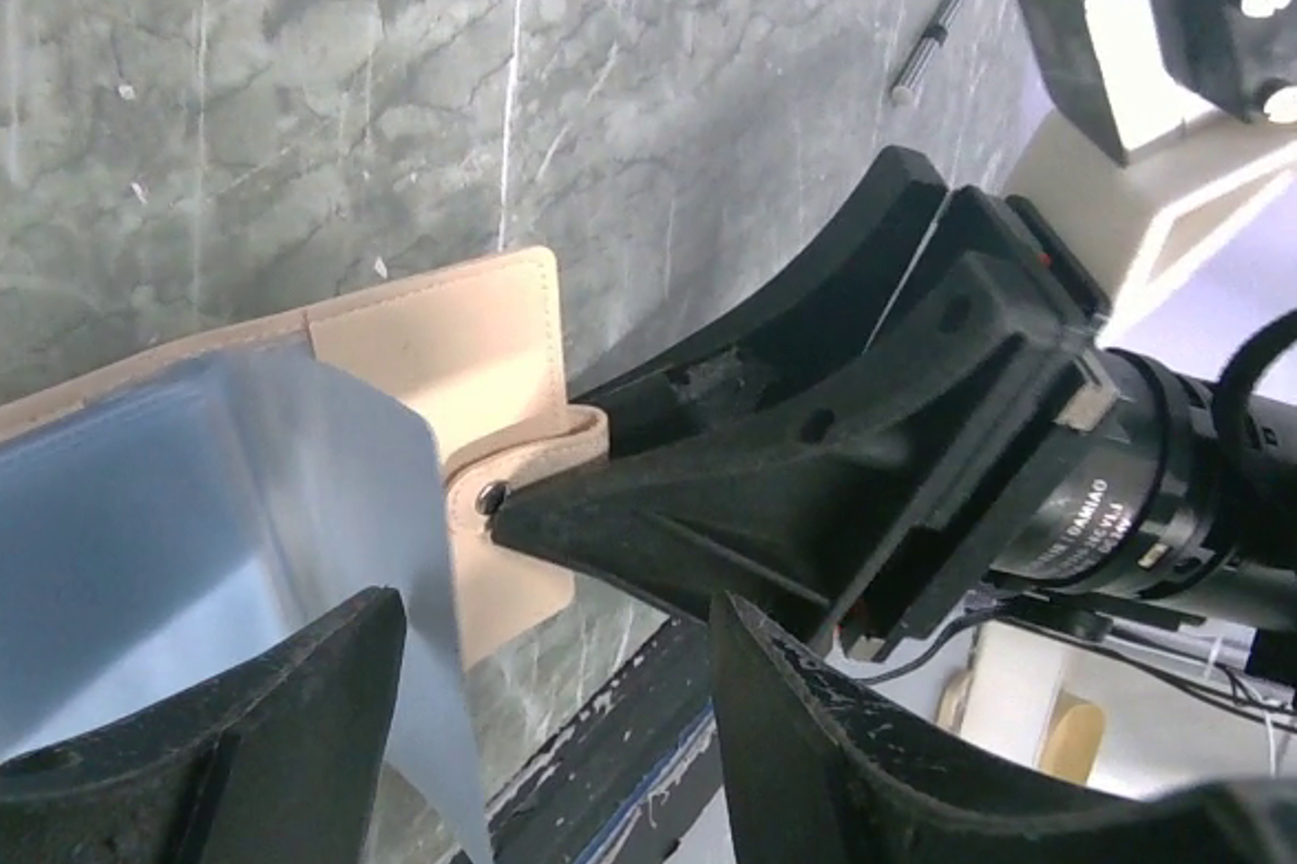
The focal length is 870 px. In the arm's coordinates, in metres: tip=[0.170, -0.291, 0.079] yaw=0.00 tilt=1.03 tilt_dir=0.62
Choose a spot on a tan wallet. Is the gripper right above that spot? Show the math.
Tan wallet: at (460, 341)
Where the gripper would land: (330, 525)
Gap right in the image ≈ 0.026 m
Gap up in the image ≈ 0.038 m
Image right, in the arm's axes = (cos(yaw), sin(yaw)) = (cos(0.00), sin(0.00)) = (1.000, 0.000)
Image up, in the arm's axes = (-sin(yaw), cos(yaw)) = (0.000, 1.000)
Move = gap right × image right + gap up × image up = 0.026 × (1.000, 0.000) + 0.038 × (0.000, 1.000) = (0.026, 0.038) m
Target = tip + move = (0.170, -0.291) + (0.026, 0.038) = (0.196, -0.253) m
Distance to move = √(0.026² + 0.038²) = 0.046 m
Lined up (within 0.02 m)? 0.046 ≥ 0.02, so no
